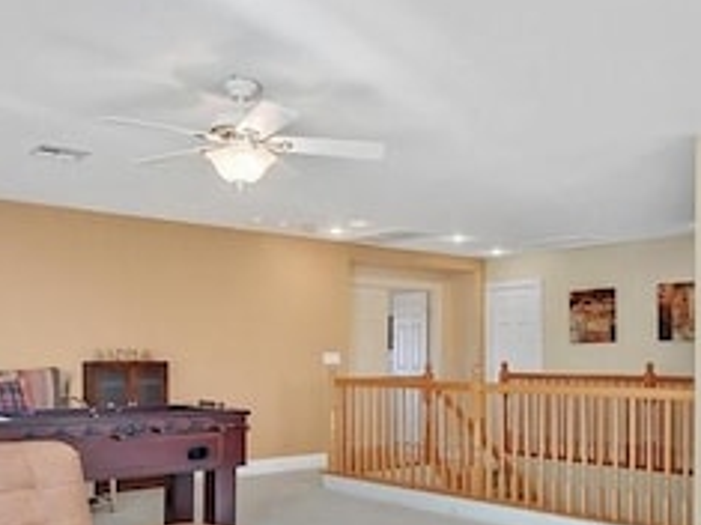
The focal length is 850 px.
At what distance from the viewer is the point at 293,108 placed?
14.3ft

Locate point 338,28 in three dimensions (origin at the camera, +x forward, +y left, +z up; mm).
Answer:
(3345, 38, 866)

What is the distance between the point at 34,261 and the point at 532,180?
4.11m

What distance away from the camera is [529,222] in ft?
26.1

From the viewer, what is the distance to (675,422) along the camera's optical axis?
5.78 m

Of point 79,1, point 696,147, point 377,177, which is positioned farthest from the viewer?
point 377,177

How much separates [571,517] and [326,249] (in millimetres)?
4477

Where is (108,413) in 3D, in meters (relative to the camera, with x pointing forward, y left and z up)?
(4.68, 1.34, -0.86)

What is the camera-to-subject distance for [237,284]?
8.36 metres

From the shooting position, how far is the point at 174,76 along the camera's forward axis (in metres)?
3.93

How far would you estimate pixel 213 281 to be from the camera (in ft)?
26.9

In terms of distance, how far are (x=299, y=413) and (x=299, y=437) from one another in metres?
0.25

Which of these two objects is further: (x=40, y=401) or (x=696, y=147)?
(x=40, y=401)

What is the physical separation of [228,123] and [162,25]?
925mm

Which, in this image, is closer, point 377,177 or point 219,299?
point 377,177

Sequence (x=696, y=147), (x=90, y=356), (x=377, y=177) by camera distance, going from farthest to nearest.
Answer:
1. (x=90, y=356)
2. (x=377, y=177)
3. (x=696, y=147)

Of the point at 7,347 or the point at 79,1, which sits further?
the point at 7,347

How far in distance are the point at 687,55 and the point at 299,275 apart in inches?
222

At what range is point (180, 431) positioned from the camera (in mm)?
4464

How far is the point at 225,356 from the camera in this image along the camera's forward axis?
8180 millimetres

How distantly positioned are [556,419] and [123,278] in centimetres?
402

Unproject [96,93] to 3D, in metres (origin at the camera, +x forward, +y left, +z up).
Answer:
(4.22, 1.20, 0.78)

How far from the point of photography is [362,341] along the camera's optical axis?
32.9 ft
